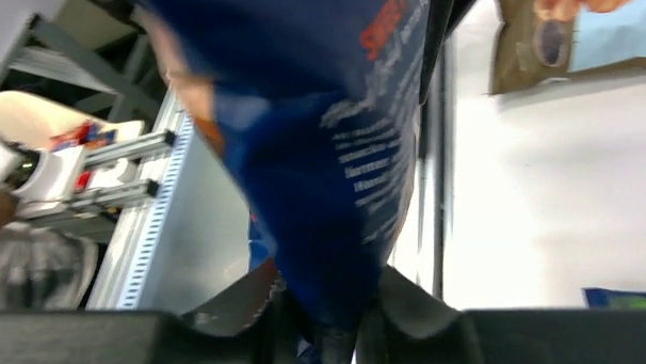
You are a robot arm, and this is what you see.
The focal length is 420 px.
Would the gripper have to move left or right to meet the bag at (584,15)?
right

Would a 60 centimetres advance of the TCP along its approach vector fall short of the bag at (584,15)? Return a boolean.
False

